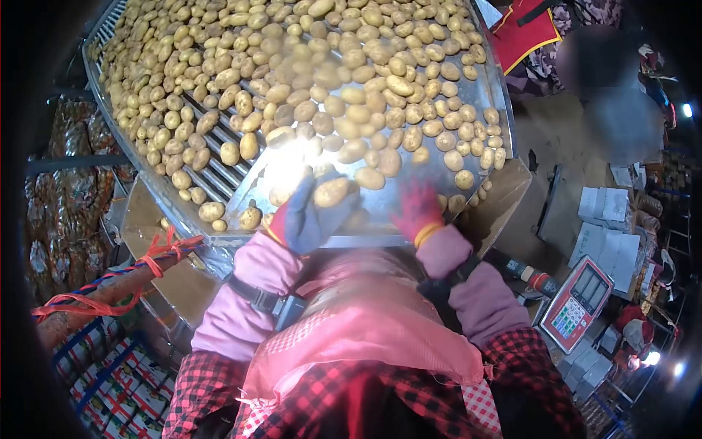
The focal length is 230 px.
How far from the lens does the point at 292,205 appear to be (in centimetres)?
32.5

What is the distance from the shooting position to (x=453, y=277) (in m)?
0.349

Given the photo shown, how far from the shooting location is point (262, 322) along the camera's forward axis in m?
0.288

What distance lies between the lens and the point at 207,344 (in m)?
0.217

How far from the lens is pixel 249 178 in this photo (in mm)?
435

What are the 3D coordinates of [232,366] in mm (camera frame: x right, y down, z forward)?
(-163, 174, 204)

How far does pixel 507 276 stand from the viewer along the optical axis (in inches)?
52.09

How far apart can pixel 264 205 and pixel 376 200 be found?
0.245m

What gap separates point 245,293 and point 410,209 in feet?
1.061

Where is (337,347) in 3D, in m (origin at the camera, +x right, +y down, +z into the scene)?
(-0.020, 0.095, 0.157)

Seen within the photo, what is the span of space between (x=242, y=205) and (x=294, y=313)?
274mm

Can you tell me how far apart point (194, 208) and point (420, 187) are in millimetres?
510

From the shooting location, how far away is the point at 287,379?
5.41 inches

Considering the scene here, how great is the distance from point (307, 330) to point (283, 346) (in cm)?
3.6

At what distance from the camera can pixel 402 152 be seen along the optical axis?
474 mm

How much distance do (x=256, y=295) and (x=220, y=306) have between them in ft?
0.196

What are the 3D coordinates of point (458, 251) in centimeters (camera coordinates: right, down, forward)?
(15.7, 4.2, 34.8)

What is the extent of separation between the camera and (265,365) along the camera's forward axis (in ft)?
0.600

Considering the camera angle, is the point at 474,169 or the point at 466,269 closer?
the point at 466,269
